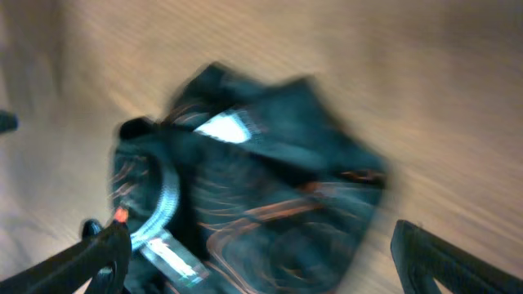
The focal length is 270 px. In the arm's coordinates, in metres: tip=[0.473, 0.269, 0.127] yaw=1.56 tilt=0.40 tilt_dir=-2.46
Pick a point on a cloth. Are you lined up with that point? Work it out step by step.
Cloth: at (282, 190)
Spot straight below the gripper: (301, 168)
Error right in the picture ~ -0.015 m
Error up in the picture ~ -0.019 m
Picture right, in the arm's axes = (cos(yaw), sin(yaw)) = (cos(1.56), sin(1.56)) = (0.011, 1.000)
Picture up, in the arm's axes = (-sin(yaw), cos(yaw)) = (-1.000, 0.011)
Move = error right * picture right + error up * picture up = -0.015 * (0.011, 1.000) + (-0.019) * (-1.000, 0.011) = (0.019, -0.015) m
Goal = tip + move = (0.473, 0.269) + (0.019, -0.015) = (0.492, 0.254) m
Distance to move = sqrt(0.019**2 + (-0.015)**2) = 0.024 m
Lined up (within 0.02 m)? 0.024 >= 0.02, so no
